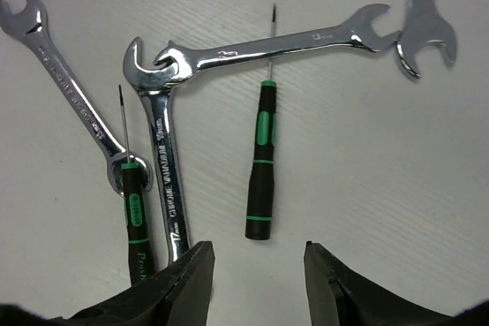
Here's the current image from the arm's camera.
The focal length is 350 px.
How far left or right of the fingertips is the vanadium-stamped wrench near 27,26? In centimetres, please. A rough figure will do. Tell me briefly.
From here, 15cm to the left.
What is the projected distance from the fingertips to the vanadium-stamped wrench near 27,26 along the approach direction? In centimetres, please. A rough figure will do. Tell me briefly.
About 15cm, forward only.
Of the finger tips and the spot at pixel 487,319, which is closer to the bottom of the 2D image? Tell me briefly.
The spot at pixel 487,319 is nearer the bottom of the 2D image than the finger tips.
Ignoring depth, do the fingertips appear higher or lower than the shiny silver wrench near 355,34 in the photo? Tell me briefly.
The fingertips are lower in the photo.
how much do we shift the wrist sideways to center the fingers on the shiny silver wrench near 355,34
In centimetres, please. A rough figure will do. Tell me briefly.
6cm to the right, roughly.
